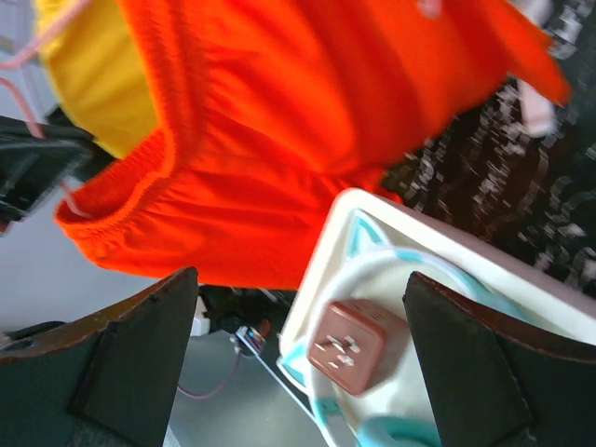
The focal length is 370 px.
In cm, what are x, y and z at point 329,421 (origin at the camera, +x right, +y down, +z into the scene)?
(2.3, 16.1, 30.1)

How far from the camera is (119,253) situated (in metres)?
0.347

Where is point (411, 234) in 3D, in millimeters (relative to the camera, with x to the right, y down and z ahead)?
(82, 5, 275)

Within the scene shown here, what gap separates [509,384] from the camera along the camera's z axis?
73 mm

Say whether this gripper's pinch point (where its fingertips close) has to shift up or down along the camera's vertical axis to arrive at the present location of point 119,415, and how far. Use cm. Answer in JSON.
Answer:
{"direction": "down", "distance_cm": 2.6}

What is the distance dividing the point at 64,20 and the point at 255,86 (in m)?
0.227

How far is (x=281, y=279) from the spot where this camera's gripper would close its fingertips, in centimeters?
30.3

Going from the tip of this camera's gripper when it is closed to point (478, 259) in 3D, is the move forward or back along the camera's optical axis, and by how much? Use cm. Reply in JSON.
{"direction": "forward", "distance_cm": 9.1}

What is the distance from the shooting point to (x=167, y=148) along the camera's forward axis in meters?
0.280

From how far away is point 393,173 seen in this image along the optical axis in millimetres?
603

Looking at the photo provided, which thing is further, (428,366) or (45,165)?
(45,165)

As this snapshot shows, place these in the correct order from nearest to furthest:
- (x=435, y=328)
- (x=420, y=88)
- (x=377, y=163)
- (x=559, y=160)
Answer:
1. (x=435, y=328)
2. (x=420, y=88)
3. (x=377, y=163)
4. (x=559, y=160)

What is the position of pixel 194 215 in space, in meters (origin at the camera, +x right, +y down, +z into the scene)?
(-0.102, -0.011, 0.345)

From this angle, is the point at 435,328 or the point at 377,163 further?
the point at 377,163

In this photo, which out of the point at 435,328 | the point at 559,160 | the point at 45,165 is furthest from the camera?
the point at 559,160

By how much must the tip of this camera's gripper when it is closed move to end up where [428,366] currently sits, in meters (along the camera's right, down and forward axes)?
(0.044, 0.026, -0.030)

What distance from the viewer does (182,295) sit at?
132 mm

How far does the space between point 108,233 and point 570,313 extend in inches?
13.80

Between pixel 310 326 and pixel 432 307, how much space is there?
0.767 feet

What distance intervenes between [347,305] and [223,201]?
0.500 ft

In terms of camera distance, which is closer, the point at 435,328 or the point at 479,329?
the point at 479,329

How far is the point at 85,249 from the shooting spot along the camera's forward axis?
0.338m

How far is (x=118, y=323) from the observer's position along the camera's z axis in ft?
0.290

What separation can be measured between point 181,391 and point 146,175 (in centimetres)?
75.6

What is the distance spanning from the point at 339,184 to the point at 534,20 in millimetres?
358

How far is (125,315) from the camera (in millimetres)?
94

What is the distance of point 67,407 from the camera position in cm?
6.8
